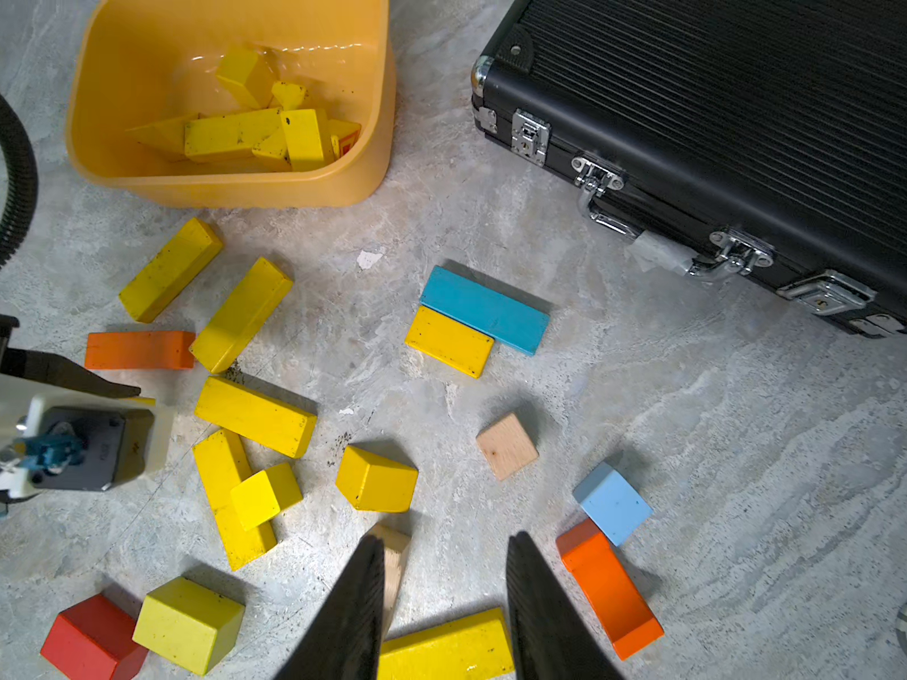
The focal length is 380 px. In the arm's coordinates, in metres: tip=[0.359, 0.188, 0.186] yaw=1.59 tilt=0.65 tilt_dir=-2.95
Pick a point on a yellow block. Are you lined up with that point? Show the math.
Yellow block: pixel (254, 298)
Where the gripper would land, going straight down: (468, 460)
Gap right in the image ≈ -0.165 m
Gap up in the image ≈ 0.113 m
Image right, in the arm's axes = (cos(yaw), sin(yaw)) = (cos(1.59), sin(1.59)) = (-0.019, 1.000)
Image up, in the arm's axes = (-sin(yaw), cos(yaw)) = (-1.000, -0.019)
Move = gap right × image right + gap up × image up = -0.165 × (-0.019, 1.000) + 0.113 × (-1.000, -0.019) = (-0.110, -0.167) m
Target = tip + move = (0.359, 0.188) + (-0.110, -0.167) = (0.249, 0.021) m
Length of the move = √((-0.110)² + (-0.167)²) = 0.200 m
Lined up (within 0.02 m)? 0.200 ≥ 0.02, so no
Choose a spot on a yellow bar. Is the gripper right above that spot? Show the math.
Yellow bar: pixel (444, 338)
Where the gripper would land, going straight down: (468, 460)
Gap right in the image ≈ -0.015 m
Gap up in the image ≈ 0.081 m
Image right, in the arm's axes = (cos(yaw), sin(yaw)) = (cos(1.59), sin(1.59)) = (-0.019, 1.000)
Image up, in the arm's axes = (-sin(yaw), cos(yaw)) = (-1.000, -0.019)
Move = gap right × image right + gap up × image up = -0.015 × (-0.019, 1.000) + 0.081 × (-1.000, -0.019) = (-0.081, -0.017) m
Target = tip + move = (0.359, 0.188) + (-0.081, -0.017) = (0.278, 0.171) m
Length of the move = √((-0.081)² + (-0.017)²) = 0.083 m
Lined up (within 0.02 m)? 0.083 ≥ 0.02, so no
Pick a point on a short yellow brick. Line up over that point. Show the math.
Short yellow brick: pixel (232, 407)
Where the gripper would land, going straight down: (468, 460)
Gap right in the image ≈ -0.176 m
Gap up in the image ≈ 0.034 m
Image right, in the arm's axes = (cos(yaw), sin(yaw)) = (cos(1.59), sin(1.59)) = (-0.019, 1.000)
Image up, in the arm's axes = (-sin(yaw), cos(yaw)) = (-1.000, -0.019)
Move = gap right × image right + gap up × image up = -0.176 × (-0.019, 1.000) + 0.034 × (-1.000, -0.019) = (-0.031, -0.177) m
Target = tip + move = (0.359, 0.188) + (-0.031, -0.177) = (0.328, 0.011) m
Length of the move = √((-0.031)² + (-0.177)²) = 0.180 m
Lined up to begin with (within 0.02 m)? 0.180 ≥ 0.02, so no
